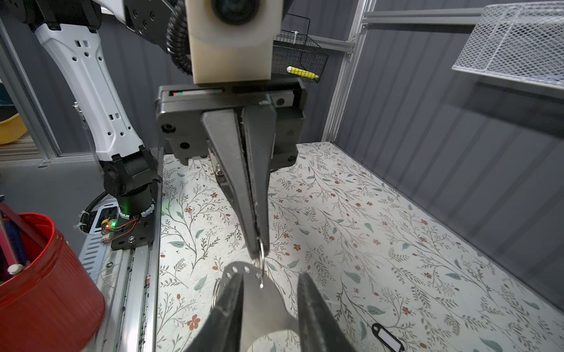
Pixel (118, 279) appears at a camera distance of 33.8 cm.
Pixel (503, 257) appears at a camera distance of 48.1 cm.
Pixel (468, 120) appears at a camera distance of 51.3 cm.
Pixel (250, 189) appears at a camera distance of 11.4 cm.
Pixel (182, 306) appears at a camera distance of 31.9 cm.
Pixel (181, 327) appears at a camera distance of 29.6 cm.
